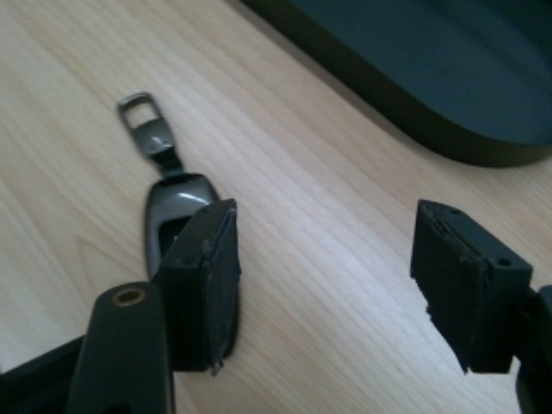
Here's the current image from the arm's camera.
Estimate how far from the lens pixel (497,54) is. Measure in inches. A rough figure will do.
It's about 9in away.

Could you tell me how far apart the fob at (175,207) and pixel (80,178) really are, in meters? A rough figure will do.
It comes to 0.07m.

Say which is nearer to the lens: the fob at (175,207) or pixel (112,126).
The fob at (175,207) is the nearer one.

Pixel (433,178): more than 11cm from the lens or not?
yes

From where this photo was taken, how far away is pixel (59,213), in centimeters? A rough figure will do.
20cm, roughly.

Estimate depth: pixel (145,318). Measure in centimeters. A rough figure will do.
6cm from the camera.

